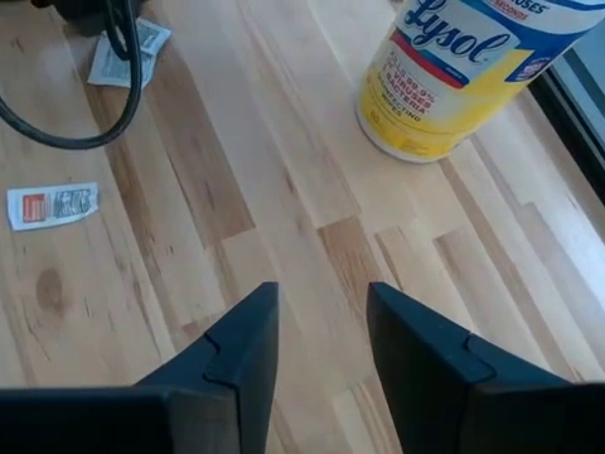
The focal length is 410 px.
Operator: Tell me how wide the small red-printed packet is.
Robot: approximately 0.030 meters
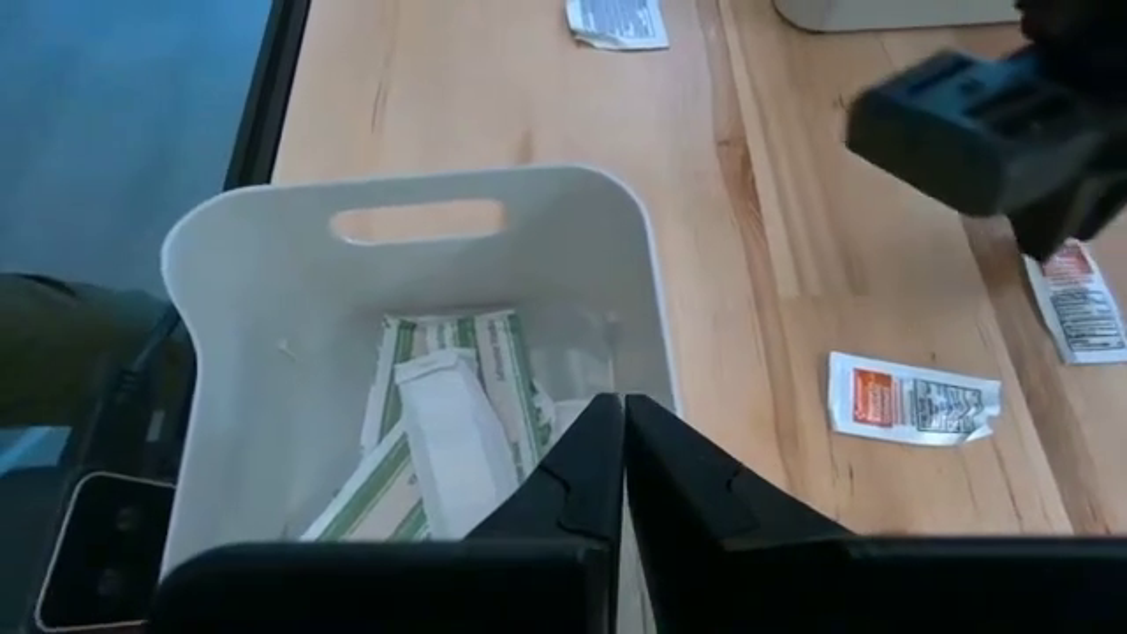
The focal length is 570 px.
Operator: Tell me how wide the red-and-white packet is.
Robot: approximately 0.031 meters
